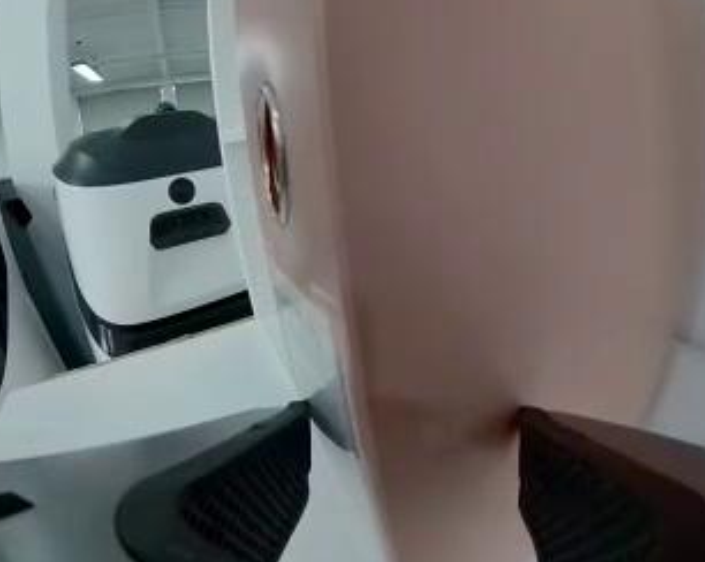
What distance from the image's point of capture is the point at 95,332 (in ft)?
2.40

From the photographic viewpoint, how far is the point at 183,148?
681 millimetres

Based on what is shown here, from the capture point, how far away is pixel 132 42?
131.78 inches

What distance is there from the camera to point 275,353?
0.43 m

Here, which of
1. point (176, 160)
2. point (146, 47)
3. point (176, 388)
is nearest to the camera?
point (176, 388)

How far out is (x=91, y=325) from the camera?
2.408 feet

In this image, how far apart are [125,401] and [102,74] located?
527.1 cm

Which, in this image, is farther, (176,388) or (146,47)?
(146,47)

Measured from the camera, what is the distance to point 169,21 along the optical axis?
10.385ft

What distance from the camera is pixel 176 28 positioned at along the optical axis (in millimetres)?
3352

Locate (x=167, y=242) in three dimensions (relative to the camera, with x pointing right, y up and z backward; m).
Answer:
(-0.397, 0.074, -0.714)

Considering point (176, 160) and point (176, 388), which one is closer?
point (176, 388)

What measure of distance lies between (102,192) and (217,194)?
9.40 inches

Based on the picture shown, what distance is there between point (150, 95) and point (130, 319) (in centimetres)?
555.8

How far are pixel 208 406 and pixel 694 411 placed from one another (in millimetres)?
457

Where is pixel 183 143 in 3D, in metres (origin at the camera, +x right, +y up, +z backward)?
(-0.365, 0.279, -0.679)

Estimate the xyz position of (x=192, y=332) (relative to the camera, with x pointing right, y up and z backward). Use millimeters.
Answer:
(-369, -122, -789)

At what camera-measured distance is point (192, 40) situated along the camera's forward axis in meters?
3.74

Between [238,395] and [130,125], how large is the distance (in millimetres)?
602

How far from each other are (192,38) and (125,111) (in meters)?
1.68

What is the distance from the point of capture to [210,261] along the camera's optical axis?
0.78m

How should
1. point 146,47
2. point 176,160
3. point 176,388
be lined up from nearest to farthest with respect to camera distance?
point 176,388
point 176,160
point 146,47
